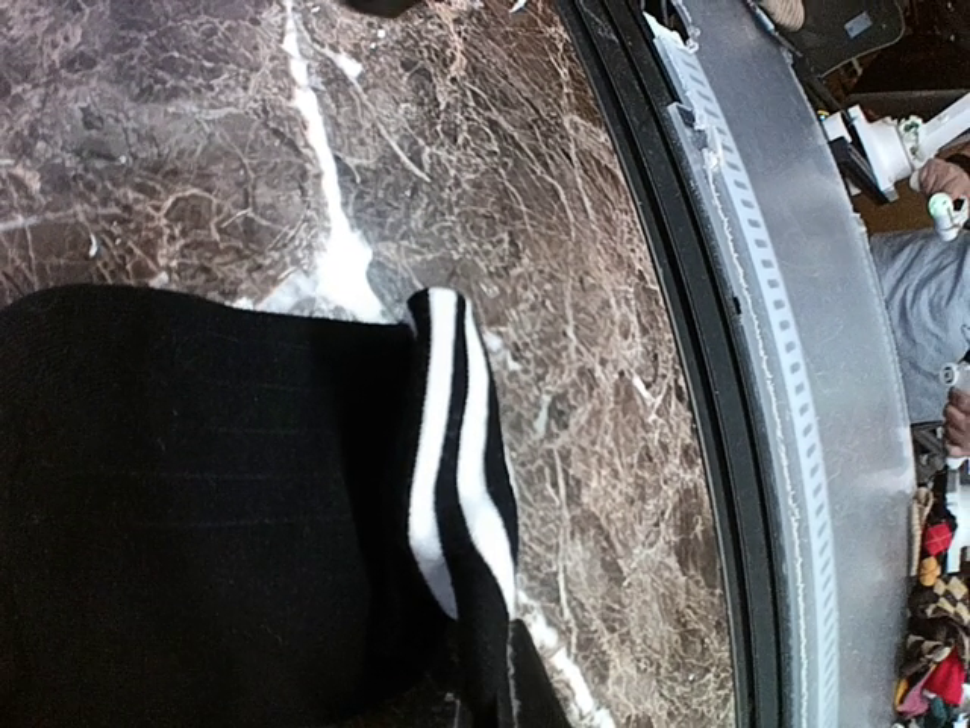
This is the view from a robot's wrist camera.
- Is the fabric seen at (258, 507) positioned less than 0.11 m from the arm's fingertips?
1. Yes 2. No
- 1
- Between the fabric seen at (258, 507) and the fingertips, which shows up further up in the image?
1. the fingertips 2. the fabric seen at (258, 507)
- 2
